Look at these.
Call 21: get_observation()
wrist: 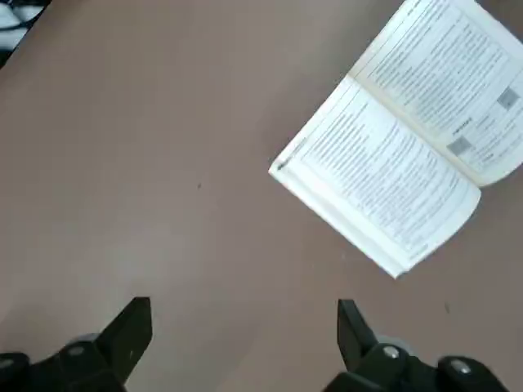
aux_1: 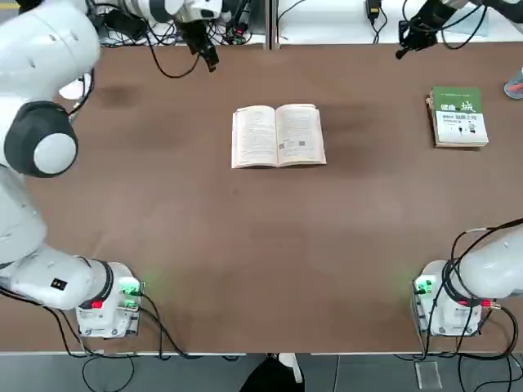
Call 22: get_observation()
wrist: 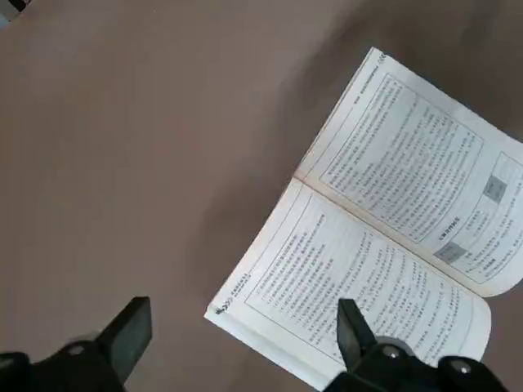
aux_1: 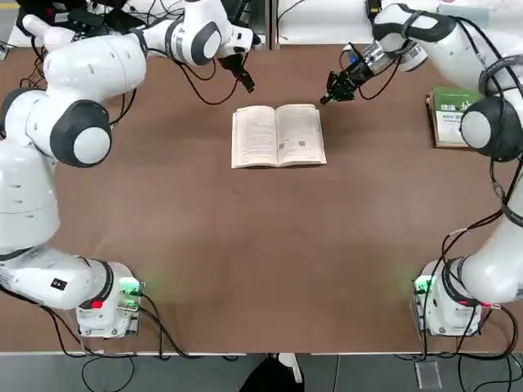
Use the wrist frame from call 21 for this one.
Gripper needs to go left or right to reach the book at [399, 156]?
Right.

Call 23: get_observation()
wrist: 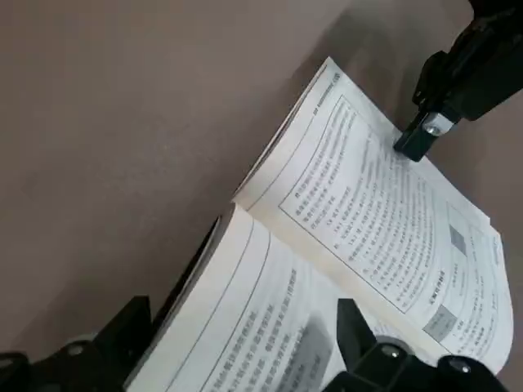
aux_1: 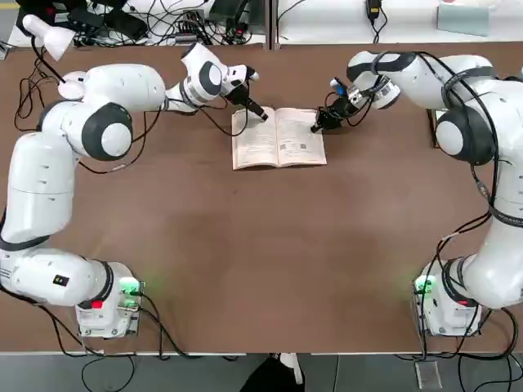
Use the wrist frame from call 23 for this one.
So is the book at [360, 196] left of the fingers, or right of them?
Right.

